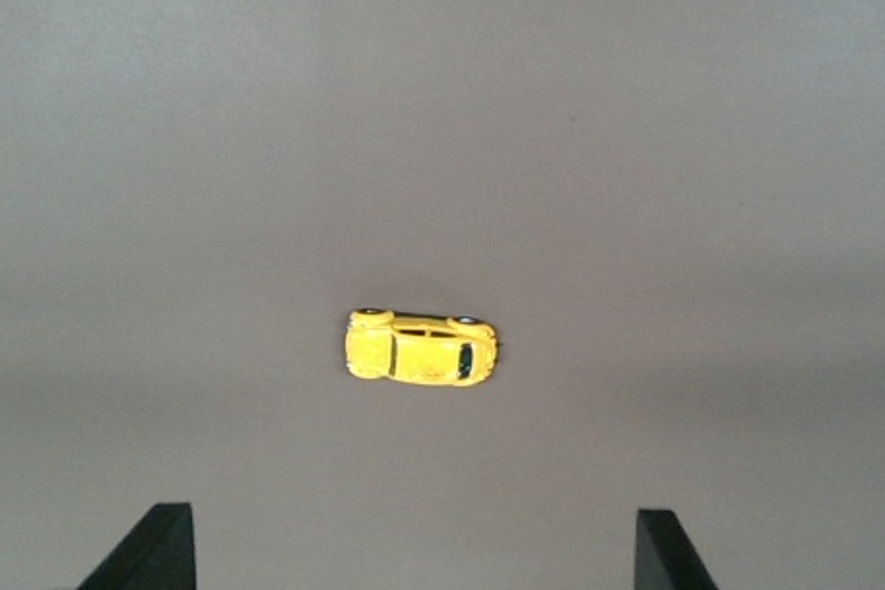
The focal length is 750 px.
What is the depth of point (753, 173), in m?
0.509
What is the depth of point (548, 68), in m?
0.503
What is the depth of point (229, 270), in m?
0.538
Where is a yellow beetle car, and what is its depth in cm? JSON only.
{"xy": [422, 348], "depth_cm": 50.8}
